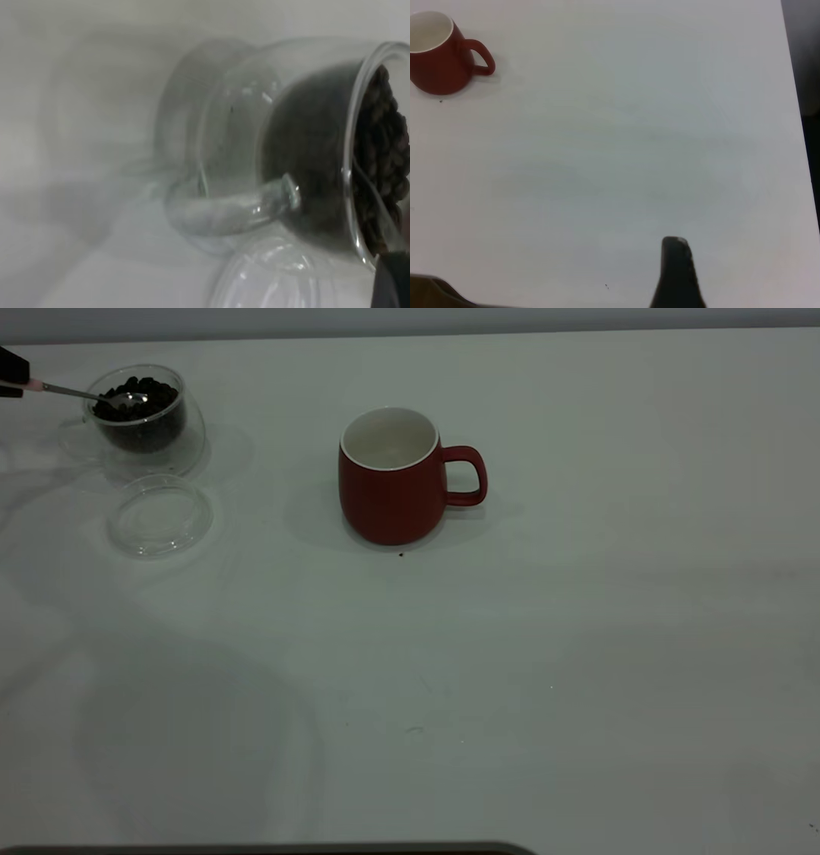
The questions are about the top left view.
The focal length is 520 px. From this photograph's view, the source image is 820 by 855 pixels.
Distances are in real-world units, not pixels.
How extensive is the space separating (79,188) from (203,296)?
0.272ft

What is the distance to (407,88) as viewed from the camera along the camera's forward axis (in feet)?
0.666

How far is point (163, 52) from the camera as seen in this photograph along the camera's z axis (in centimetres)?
21.0

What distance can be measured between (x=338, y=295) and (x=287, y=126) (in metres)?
0.182

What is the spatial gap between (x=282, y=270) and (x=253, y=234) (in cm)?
3.5

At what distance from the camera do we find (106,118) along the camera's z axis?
19.1 cm

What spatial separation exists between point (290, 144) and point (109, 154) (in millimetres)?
66

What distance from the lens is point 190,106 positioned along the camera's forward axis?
221 millimetres

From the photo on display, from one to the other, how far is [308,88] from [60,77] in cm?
8.5

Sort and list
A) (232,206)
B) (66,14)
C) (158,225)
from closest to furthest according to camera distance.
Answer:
(232,206)
(66,14)
(158,225)

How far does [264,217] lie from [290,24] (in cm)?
14.2

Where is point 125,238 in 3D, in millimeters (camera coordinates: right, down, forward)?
(-30, 32, 199)

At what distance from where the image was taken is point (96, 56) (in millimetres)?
188

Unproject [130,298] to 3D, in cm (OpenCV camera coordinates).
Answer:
(-2.9, 5.6, 20.2)

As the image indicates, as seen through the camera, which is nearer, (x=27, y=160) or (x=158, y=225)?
(x=27, y=160)

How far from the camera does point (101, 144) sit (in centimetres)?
19.0

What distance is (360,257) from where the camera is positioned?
0.171 meters

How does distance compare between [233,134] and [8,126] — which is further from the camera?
[233,134]

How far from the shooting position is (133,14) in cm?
19.9

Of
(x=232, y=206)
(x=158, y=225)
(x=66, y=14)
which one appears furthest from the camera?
(x=158, y=225)

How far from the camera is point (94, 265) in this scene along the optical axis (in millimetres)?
189

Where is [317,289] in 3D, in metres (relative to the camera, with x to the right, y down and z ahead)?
(0.068, 0.082, 0.305)

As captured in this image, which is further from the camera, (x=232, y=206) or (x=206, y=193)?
(x=206, y=193)
